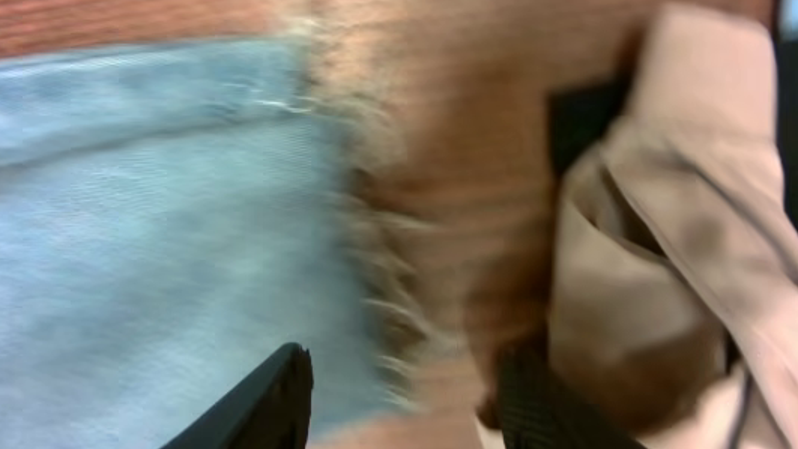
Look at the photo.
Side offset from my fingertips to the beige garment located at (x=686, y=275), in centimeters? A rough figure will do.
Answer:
From here, 6 centimeters right.
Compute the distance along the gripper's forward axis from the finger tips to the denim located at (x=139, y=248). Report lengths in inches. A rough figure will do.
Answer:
3 inches.
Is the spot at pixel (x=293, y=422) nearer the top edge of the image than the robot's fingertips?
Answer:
No.
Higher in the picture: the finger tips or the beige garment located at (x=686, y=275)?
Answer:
In the picture, the beige garment located at (x=686, y=275) appears higher than the finger tips.
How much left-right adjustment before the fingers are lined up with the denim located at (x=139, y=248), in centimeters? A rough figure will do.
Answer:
It's 9 centimeters left.
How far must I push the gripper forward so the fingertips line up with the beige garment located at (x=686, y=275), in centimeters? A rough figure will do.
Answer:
About 2 centimeters along the axis.
